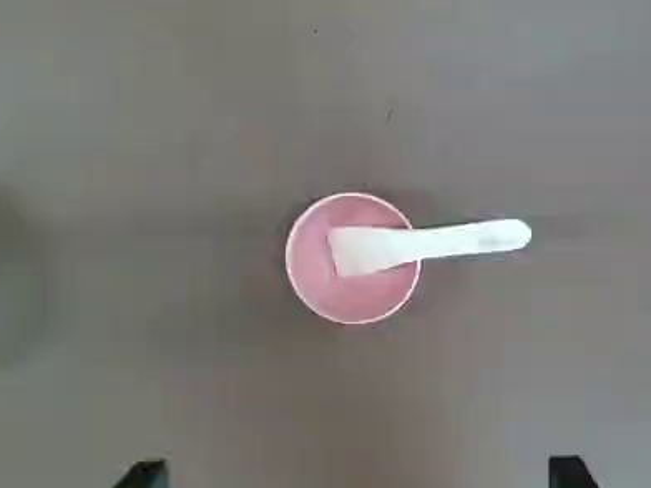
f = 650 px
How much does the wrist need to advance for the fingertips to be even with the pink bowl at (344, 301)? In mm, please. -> 437 millimeters
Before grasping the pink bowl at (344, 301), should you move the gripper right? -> no
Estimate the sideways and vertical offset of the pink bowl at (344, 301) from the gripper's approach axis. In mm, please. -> 45 millimeters to the left / 54 millimeters down
